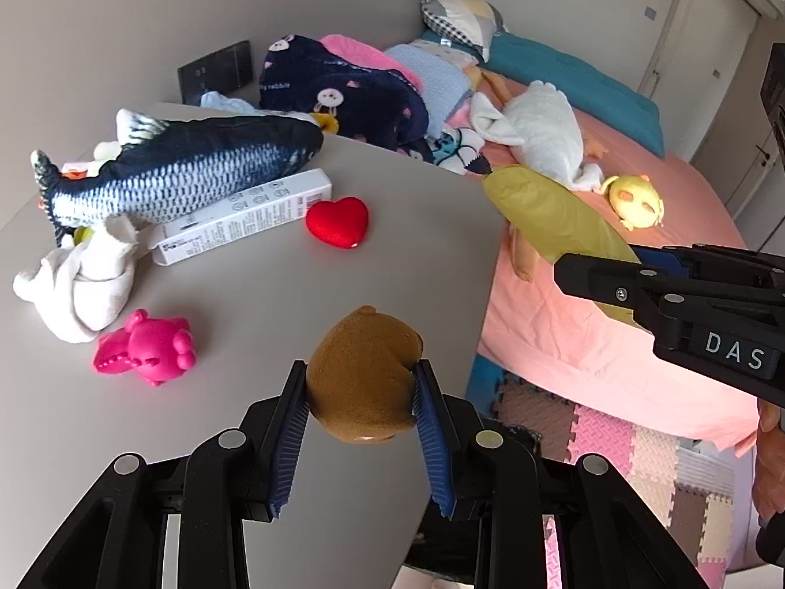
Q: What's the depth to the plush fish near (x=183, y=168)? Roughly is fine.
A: around 0.20 m
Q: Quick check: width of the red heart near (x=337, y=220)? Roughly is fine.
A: around 0.05 m
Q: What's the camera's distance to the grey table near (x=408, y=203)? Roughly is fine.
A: around 0.31 m
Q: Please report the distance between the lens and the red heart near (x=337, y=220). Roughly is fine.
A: around 0.25 m
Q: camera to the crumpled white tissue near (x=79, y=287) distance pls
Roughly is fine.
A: around 0.17 m
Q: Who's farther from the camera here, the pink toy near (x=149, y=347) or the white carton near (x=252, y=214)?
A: the white carton
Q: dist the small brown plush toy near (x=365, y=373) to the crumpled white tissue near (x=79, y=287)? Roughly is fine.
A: around 0.19 m
